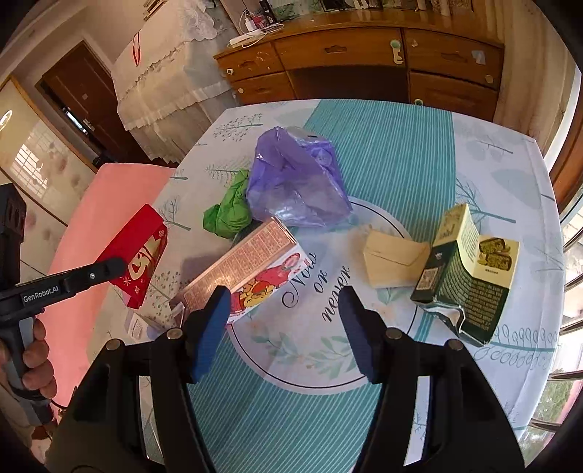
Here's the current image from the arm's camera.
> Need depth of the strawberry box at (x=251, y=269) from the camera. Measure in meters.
0.173
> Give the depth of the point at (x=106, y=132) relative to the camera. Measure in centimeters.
208.3
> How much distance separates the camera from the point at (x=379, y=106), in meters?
0.291
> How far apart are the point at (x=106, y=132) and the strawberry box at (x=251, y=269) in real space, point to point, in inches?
131.0
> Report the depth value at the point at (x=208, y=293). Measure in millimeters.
176
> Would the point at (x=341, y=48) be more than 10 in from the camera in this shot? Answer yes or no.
yes
